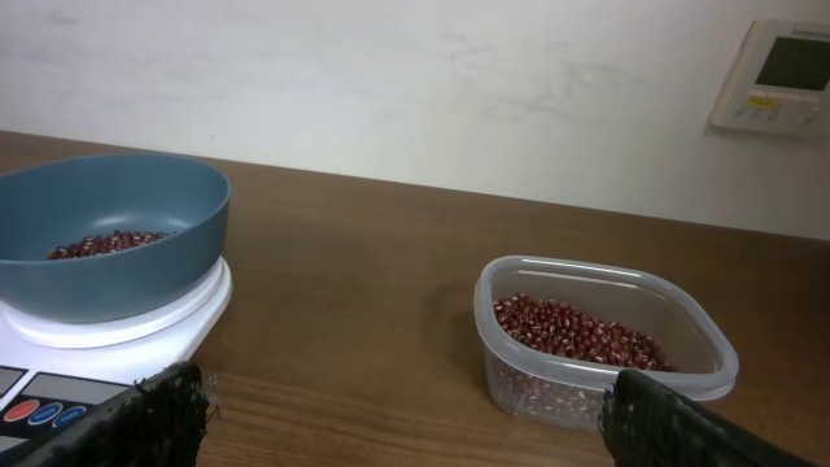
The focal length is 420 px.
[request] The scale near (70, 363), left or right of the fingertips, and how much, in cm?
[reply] Left: 21.9 centimetres
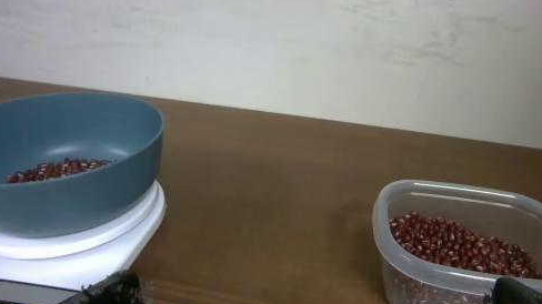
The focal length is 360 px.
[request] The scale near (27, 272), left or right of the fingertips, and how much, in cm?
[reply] Left: 21.9 centimetres
